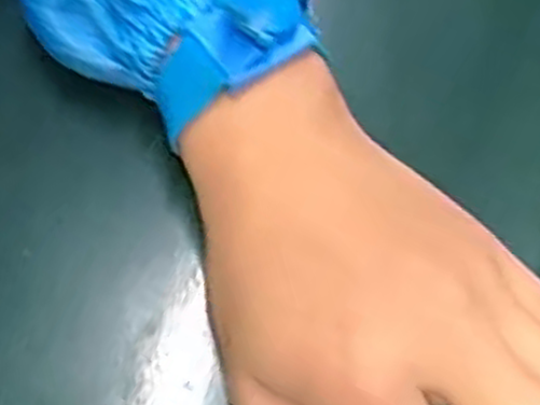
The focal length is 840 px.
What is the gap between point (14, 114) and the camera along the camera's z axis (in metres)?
0.279

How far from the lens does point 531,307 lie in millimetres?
221

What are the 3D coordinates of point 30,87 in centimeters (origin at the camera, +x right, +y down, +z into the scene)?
(-7.9, -3.8, 27.8)

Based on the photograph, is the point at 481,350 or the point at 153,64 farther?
the point at 153,64

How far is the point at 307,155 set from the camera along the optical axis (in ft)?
0.751

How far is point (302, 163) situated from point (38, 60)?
0.349ft

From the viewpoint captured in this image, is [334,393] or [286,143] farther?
[286,143]

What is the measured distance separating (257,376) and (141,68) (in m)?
0.094

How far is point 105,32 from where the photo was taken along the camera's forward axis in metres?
0.242

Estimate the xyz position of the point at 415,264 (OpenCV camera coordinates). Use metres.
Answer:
(0.037, 0.016, 0.210)

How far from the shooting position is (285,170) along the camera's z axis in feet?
0.732

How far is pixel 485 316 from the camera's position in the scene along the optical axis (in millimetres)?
208

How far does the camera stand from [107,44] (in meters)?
0.245

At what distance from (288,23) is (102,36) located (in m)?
0.057

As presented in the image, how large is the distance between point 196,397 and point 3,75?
0.126 metres

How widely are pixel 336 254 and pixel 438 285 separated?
0.026m

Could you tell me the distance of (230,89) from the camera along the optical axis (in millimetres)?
222

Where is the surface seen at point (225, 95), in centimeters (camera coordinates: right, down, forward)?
(-1.2, -2.9, 22.5)

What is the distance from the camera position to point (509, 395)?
202mm

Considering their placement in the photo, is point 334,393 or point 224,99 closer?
point 334,393
